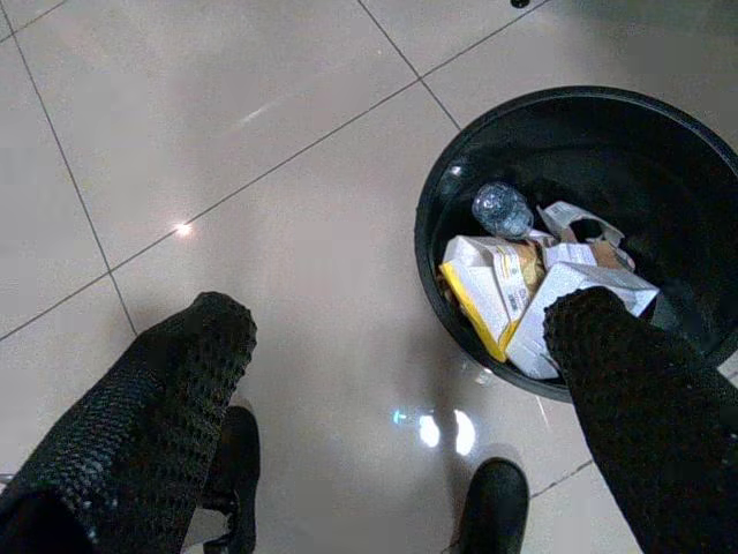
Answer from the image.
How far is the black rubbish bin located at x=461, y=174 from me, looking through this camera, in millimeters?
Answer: 422 mm
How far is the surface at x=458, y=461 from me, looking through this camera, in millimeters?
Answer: 570 mm
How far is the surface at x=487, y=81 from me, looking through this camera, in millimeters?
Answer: 678 mm
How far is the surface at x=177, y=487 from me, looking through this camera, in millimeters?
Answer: 69 mm
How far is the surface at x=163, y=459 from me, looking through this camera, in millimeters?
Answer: 66 mm
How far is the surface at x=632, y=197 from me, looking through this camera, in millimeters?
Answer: 456 mm
